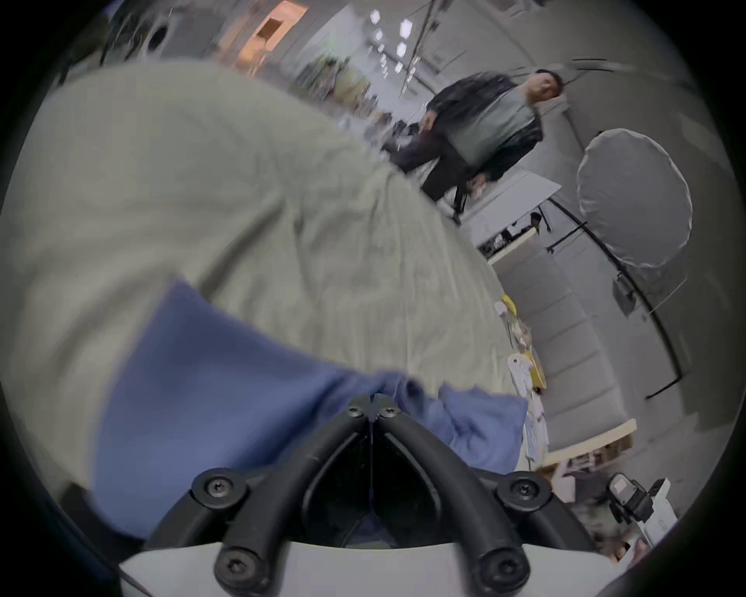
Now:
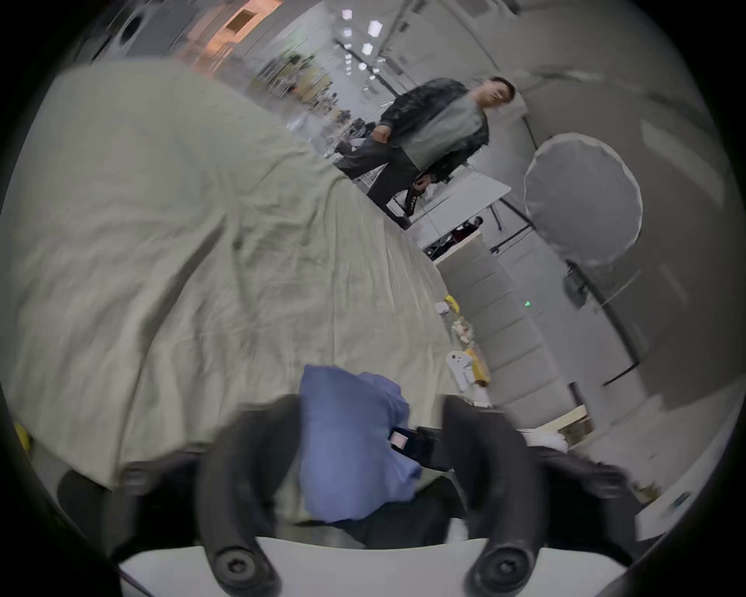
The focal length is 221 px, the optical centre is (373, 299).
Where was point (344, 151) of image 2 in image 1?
[391, 149]
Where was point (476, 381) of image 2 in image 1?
[533, 388]
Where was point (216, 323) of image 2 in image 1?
[274, 311]
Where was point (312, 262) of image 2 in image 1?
[380, 252]
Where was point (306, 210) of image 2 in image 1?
[367, 199]
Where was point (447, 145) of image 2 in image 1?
[499, 140]
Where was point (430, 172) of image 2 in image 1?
[485, 170]
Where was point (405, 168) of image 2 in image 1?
[457, 164]
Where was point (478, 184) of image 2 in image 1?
[526, 182]
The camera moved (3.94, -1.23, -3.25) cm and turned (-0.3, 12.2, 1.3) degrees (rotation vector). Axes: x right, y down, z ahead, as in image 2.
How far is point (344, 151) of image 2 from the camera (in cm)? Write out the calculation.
Match in image 1: (391, 149)
Lens distortion: too large to triangulate
Estimated depth ≈ 325.1 cm
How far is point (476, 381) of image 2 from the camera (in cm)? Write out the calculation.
Match in image 1: (533, 388)
Lens distortion: too large to triangulate
Estimated depth ≈ 79.2 cm
